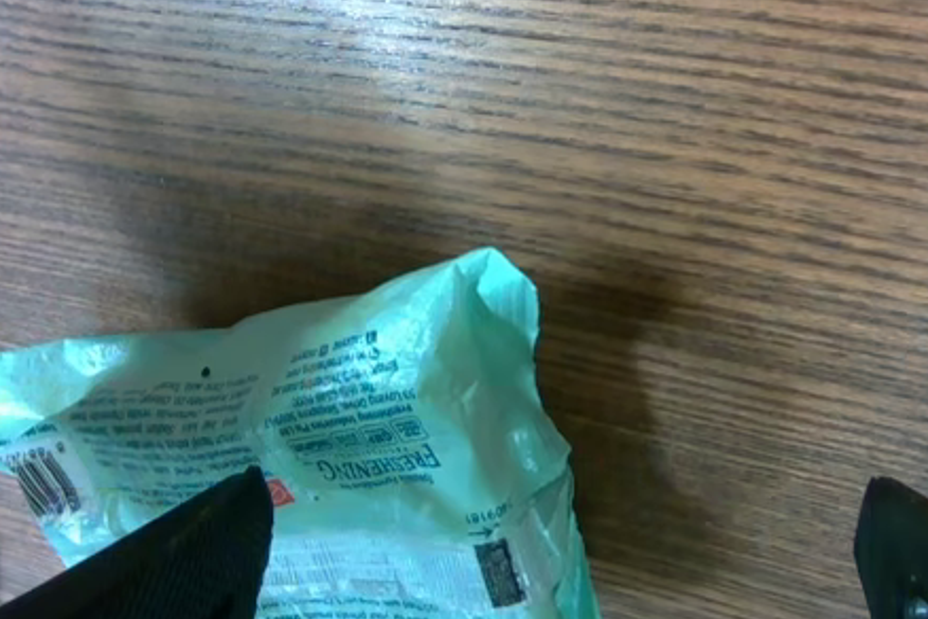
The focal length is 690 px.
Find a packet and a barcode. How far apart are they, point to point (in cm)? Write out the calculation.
Packet: pixel (365, 393), depth ≈ 8.7 cm
Barcode: pixel (45, 482), depth ≈ 11.1 cm
Difference in the image plane ≈ 6.2 cm
Depth difference = 11.1 − 8.7 = 2.4 cm
Straight-line distance = √(difference in the image plane² + depth difference²) = √(6.2² + 2.4²) = 6.6 cm
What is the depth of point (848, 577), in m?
0.12
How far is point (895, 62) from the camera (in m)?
0.10
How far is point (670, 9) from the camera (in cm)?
10.1
